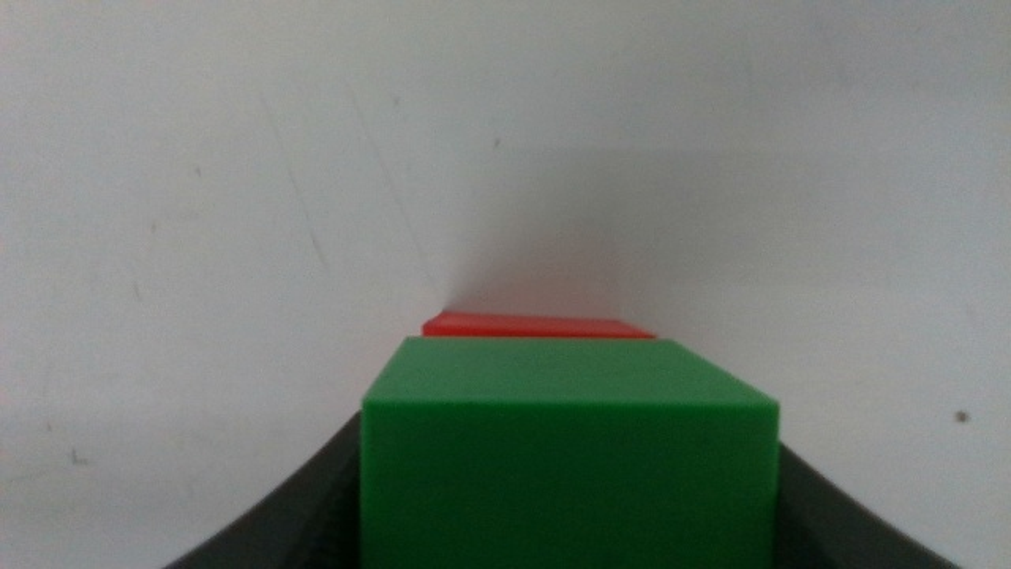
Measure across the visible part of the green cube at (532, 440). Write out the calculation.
Physical size: about 5.6 cm
Endpoints: (360, 440), (777, 440)
Apparent size = 777 - 360 = 417 px
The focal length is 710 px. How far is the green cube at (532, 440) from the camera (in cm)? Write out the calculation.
Depth = focal length * physical size / apparent size = 710 * 5.6 / 417 = 9.5 cm
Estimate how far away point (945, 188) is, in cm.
19.9
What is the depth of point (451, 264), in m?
0.197
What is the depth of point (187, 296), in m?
0.197
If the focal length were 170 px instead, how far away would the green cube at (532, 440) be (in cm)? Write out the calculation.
Depth = focal length * physical size / apparent size = 170 * 5.6 / 417 = 2.3 cm
